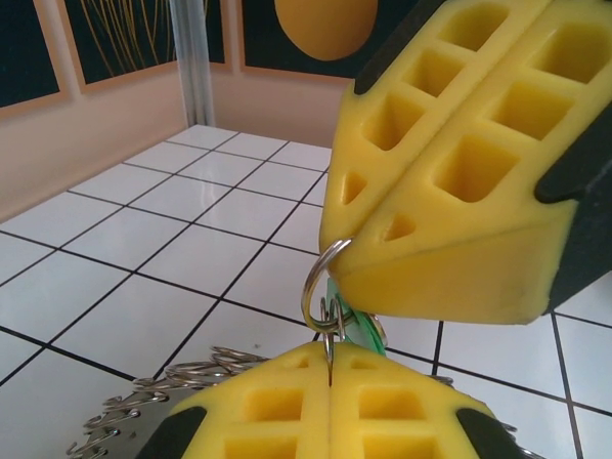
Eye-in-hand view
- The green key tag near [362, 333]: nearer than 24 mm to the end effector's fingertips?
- yes
